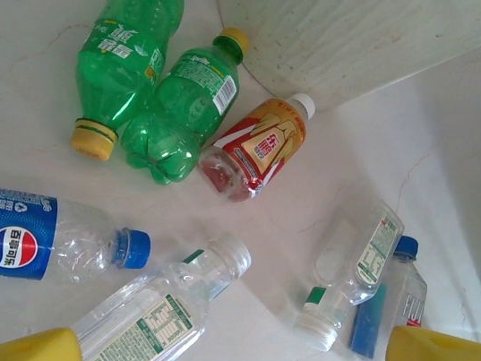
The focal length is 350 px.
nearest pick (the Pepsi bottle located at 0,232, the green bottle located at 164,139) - The Pepsi bottle.
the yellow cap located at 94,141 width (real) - 2.9 centimeters.
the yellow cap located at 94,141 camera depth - 25.5 centimeters.
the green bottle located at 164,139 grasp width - 5.8 centimeters.
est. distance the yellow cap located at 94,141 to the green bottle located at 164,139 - 5.0 centimeters.
